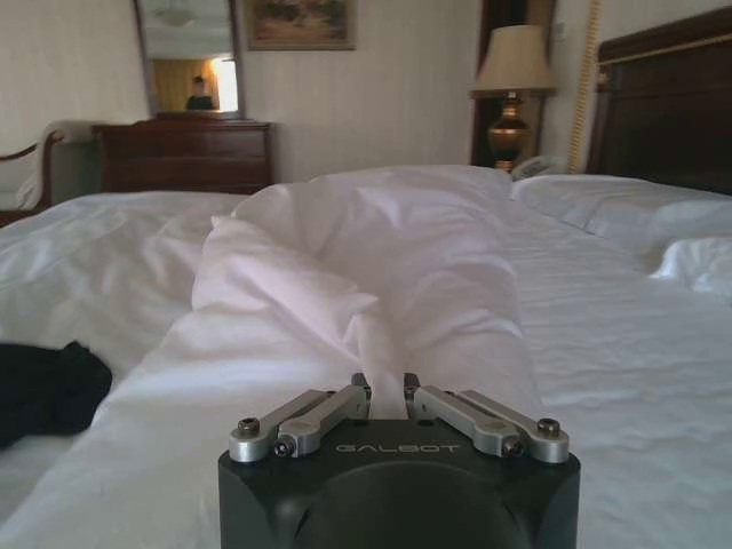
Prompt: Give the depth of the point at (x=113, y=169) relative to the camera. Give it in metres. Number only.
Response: 3.00

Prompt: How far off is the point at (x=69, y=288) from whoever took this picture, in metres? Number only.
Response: 0.77

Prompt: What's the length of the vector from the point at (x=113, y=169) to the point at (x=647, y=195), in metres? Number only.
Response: 3.07

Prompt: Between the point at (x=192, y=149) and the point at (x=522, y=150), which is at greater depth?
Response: point at (x=192, y=149)

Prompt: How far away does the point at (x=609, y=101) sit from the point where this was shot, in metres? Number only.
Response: 1.81

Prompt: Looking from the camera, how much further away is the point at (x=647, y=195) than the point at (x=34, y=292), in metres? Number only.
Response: 0.55

